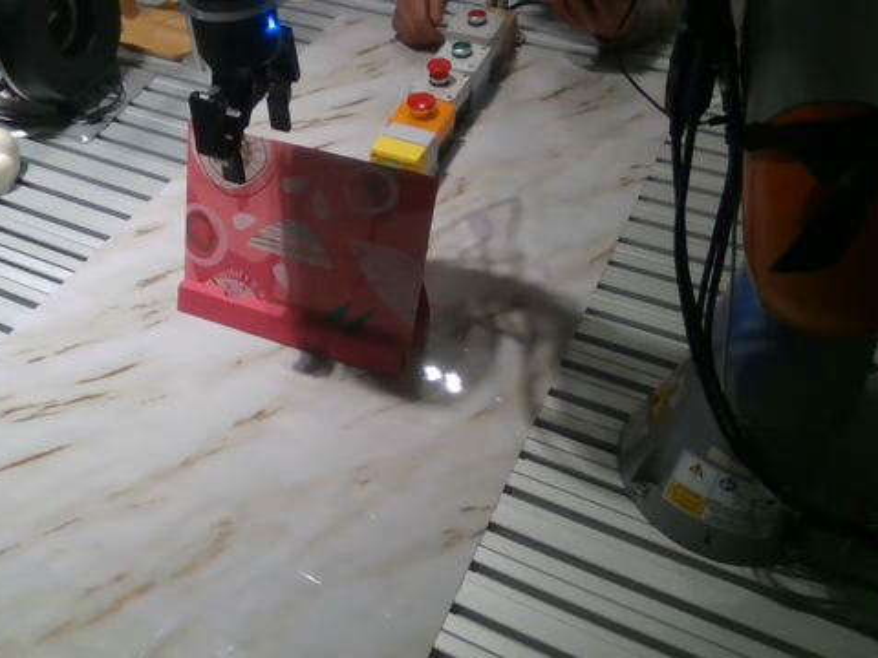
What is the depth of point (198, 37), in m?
0.727
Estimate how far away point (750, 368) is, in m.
0.668
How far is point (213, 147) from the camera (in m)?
0.761
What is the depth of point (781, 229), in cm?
50.9
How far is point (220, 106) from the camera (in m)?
0.734
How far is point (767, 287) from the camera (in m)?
0.536
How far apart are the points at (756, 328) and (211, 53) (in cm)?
50.9
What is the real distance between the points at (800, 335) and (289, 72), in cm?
52.7
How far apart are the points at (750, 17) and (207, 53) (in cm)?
43.8
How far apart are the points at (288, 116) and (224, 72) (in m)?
0.123
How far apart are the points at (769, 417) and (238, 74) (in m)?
0.531
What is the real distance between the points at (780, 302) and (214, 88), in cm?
48.8
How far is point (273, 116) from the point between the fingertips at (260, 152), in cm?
4.6
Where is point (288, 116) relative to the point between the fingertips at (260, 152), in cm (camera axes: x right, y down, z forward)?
2.7, -3.9, 0.8
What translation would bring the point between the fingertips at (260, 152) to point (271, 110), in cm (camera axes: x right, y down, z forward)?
0.9, -4.6, 1.3
